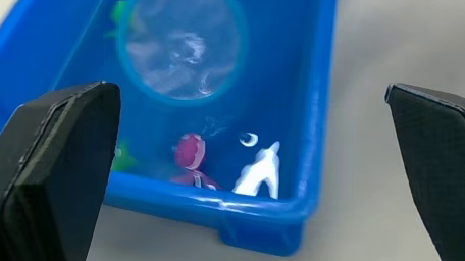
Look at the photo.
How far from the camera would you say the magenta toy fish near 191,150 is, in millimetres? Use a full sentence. The camera sees the magenta toy fish near 191,150 at a depth of 236 mm.
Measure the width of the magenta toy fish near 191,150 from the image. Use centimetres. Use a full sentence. The width of the magenta toy fish near 191,150 is 1.7 cm.
